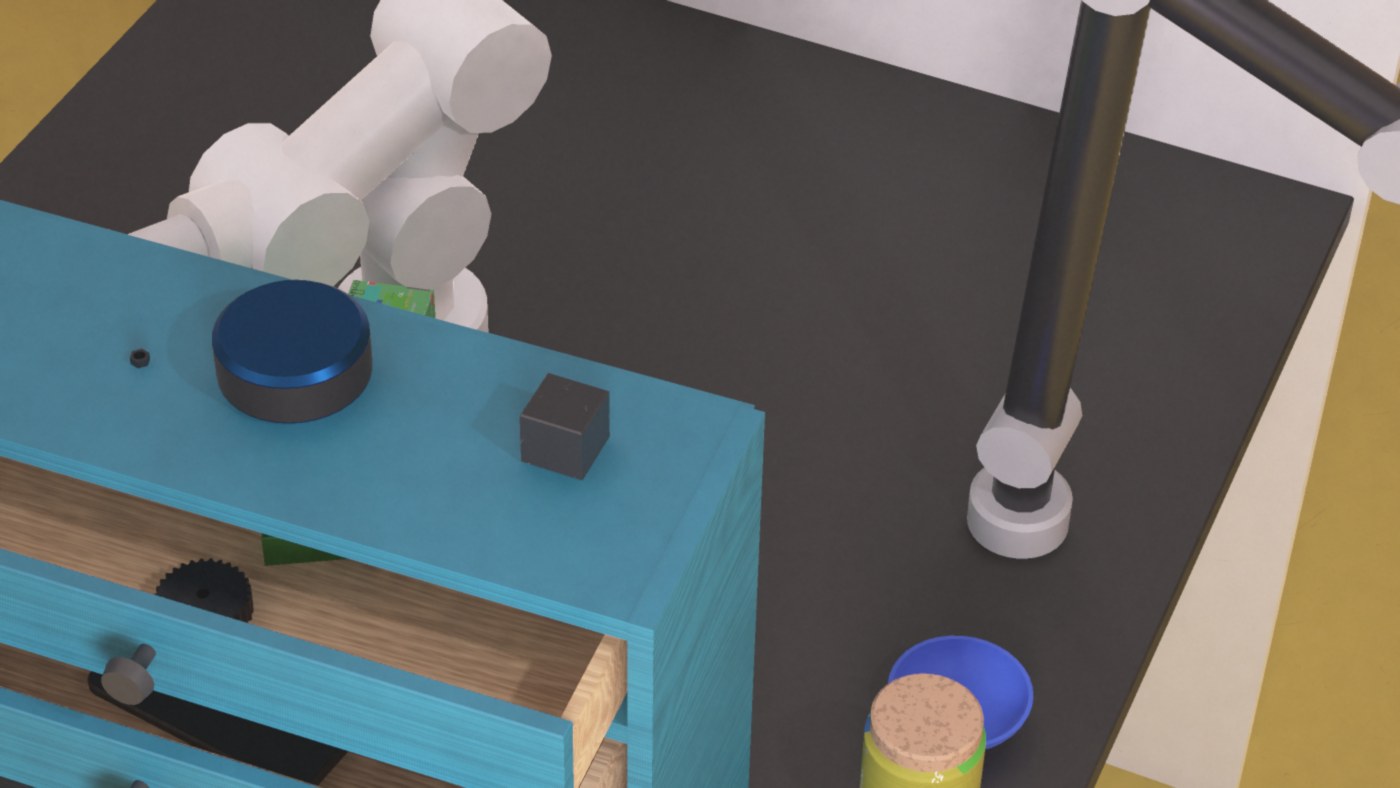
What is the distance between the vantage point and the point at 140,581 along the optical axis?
167.0 cm

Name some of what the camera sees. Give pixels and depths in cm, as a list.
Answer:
- can (292, 351): 163.6 cm
- nut (137, 355): 167.9 cm

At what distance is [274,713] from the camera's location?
62.62 inches

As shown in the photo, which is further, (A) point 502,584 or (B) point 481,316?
(B) point 481,316

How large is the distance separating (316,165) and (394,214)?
7.6 centimetres

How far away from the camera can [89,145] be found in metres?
2.476

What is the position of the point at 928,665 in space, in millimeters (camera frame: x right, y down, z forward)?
(156, 185, 2078)

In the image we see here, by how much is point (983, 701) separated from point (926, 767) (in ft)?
0.625

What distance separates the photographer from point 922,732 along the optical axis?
1894 millimetres

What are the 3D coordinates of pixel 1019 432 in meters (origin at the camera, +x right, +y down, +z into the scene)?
(0.218, 0.026, 2.086)

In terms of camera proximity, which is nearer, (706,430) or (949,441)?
(706,430)

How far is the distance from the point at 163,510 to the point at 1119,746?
151.5 centimetres

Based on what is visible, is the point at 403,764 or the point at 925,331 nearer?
the point at 403,764

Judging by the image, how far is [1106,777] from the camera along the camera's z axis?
302.6cm

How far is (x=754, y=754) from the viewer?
80.17 inches

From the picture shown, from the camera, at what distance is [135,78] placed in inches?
99.98

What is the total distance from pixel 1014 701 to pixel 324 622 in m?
0.587

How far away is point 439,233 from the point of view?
2200 millimetres
